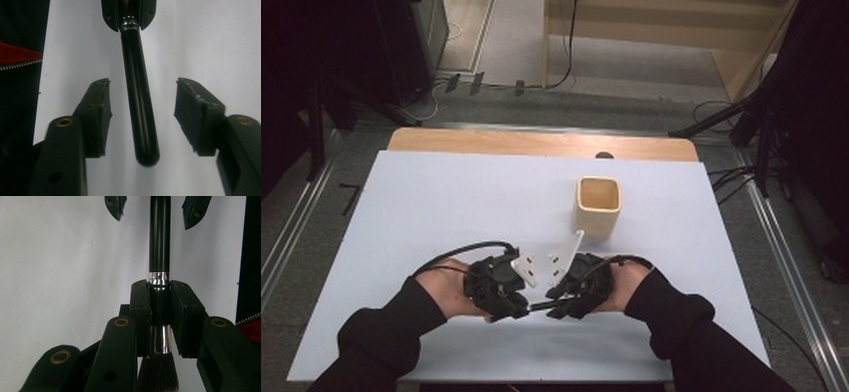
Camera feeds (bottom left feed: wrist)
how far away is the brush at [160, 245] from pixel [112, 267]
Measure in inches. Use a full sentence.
Measured in 3D, the distance from pixel [112, 267] to the brush at [160, 245] is 3.7 inches.
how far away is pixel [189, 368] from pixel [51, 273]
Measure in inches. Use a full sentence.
Measured in 3D, the distance from pixel [51, 273] to pixel [189, 368] is 6.3 inches.
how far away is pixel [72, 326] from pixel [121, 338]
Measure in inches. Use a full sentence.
Measured in 3D, the distance from pixel [121, 338] to pixel [72, 326] is 4.4 inches.
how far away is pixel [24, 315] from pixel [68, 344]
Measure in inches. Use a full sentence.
Measured in 3D, the distance from pixel [68, 344] to pixel [24, 315] is 1.8 inches.
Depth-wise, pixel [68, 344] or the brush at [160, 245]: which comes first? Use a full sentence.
When pixel [68, 344] and the brush at [160, 245] are compared by distance to the camera, the closer is the brush at [160, 245].
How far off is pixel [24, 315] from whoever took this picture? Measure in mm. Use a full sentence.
The estimated depth of pixel [24, 315] from the camera is 162 millimetres.
